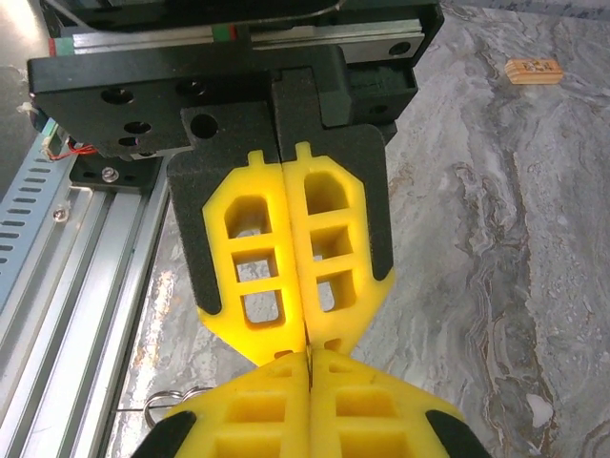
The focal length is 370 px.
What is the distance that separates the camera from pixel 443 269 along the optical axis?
31.3cm

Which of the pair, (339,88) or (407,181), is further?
(407,181)

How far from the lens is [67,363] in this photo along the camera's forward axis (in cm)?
25.3

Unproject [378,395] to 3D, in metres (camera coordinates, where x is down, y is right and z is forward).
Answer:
(0.032, 0.014, 0.071)

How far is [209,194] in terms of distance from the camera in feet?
0.286

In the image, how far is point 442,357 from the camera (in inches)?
10.88

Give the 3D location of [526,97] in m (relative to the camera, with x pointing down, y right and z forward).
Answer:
(-0.156, 0.261, 0.437)

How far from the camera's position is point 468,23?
506 mm

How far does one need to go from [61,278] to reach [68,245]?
2.8 centimetres

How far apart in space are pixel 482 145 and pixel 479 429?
0.895 ft

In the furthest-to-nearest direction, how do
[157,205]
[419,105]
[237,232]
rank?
[419,105], [157,205], [237,232]

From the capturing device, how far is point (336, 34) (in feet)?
0.322

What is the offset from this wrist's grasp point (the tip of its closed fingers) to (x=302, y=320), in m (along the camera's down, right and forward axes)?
(-0.012, -0.002, 0.001)

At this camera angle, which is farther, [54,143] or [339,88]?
[54,143]

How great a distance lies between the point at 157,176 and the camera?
13.21 inches

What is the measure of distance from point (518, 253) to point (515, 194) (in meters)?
0.067

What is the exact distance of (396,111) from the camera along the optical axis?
125 mm

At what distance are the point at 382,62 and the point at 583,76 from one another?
1.660 feet

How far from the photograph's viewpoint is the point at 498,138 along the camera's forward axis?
398 mm

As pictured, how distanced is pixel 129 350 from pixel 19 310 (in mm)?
86

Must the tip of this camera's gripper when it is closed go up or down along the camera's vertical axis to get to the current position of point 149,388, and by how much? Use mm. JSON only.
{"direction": "down", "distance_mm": 72}

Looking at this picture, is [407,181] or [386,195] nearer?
[386,195]

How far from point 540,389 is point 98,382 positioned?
0.314 meters

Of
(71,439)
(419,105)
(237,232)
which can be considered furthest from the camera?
(419,105)

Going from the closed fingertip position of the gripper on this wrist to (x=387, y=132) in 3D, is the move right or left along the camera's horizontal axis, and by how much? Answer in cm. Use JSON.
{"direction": "right", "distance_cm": 2.8}

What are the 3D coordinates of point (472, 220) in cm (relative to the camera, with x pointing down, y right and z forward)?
(-0.8, 15.2, 34.1)

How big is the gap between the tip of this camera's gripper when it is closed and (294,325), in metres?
0.012
